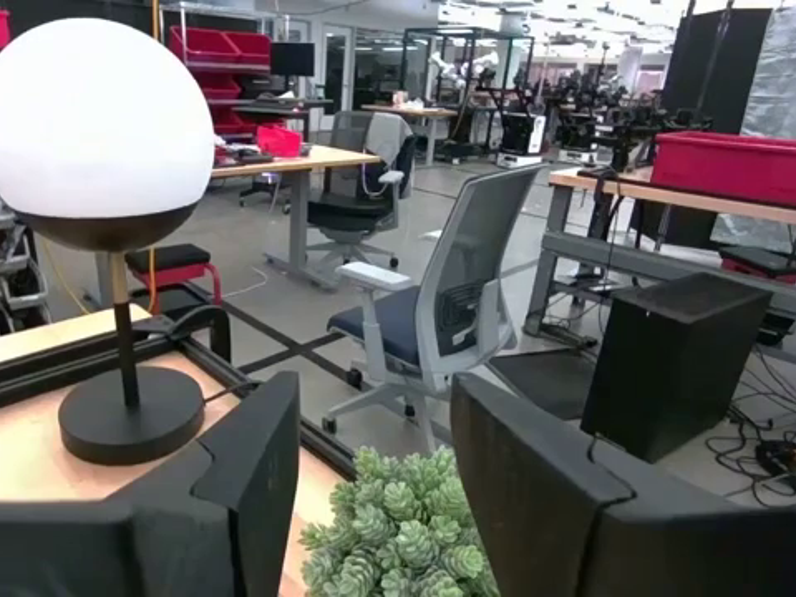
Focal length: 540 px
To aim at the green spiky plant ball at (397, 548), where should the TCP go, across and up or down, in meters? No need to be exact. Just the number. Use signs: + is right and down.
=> 0.03, 0.18
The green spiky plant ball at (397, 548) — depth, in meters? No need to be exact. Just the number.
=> 0.29
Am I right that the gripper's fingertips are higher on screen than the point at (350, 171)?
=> no
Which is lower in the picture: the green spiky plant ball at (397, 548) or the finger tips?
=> the green spiky plant ball at (397, 548)
